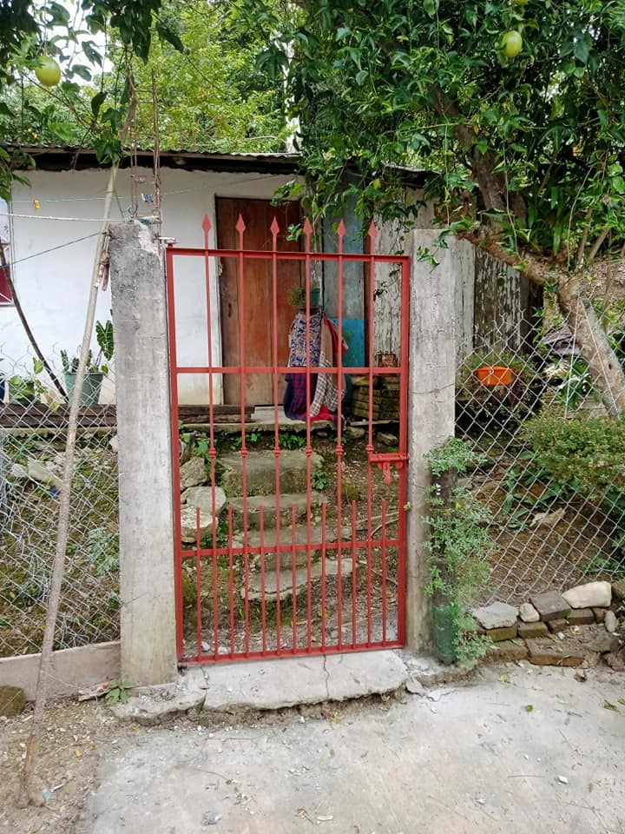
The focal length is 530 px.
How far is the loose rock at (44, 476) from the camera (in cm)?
431.2
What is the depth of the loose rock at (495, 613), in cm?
293.9
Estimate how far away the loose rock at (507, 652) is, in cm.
287.3
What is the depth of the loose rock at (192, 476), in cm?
444.9
